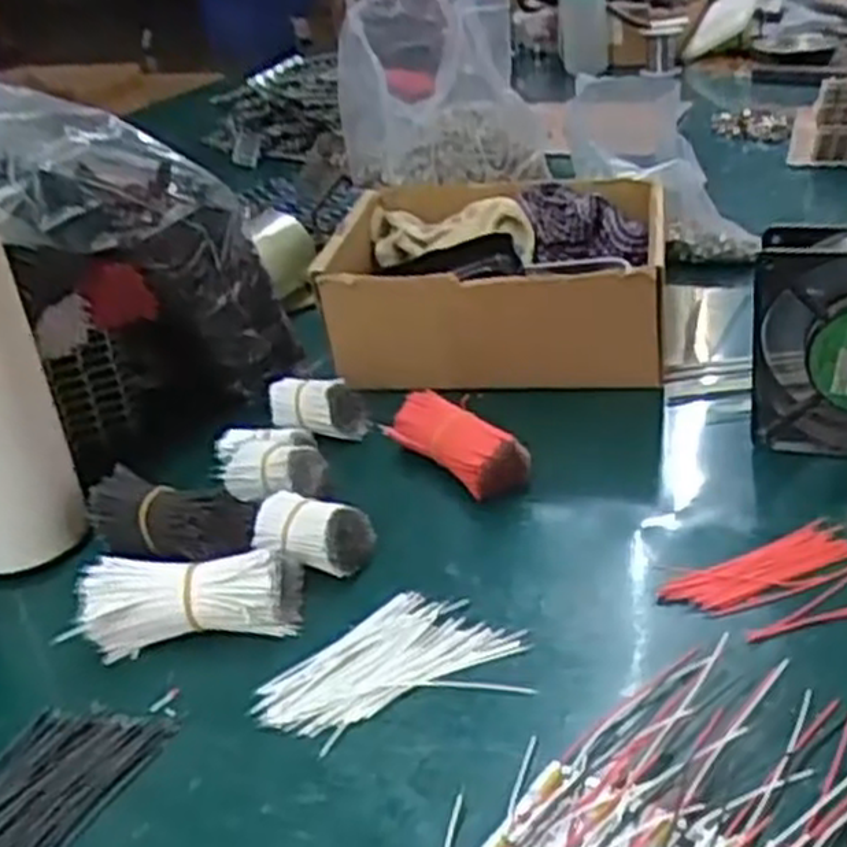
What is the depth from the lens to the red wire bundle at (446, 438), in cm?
55.7
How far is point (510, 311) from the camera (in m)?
0.630
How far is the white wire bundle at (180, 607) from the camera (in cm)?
45.1
